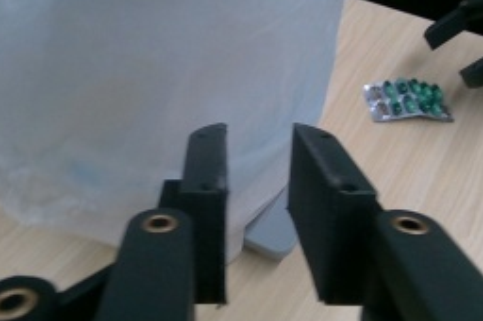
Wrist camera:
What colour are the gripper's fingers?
Black
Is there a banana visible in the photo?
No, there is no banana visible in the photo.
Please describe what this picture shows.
The picture shows a black robotic gripper above a light wood-grain surface, with a translucent whitish sheet or bag partly covering a grey object and a blister pack of green capsules lying to the right.
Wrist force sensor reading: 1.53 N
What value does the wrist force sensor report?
The wrist force sensor reports a value of 1.53 N.
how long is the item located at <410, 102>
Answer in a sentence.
Lengthwise, the item located at <410, 102> comes in at around 0.076 metres.
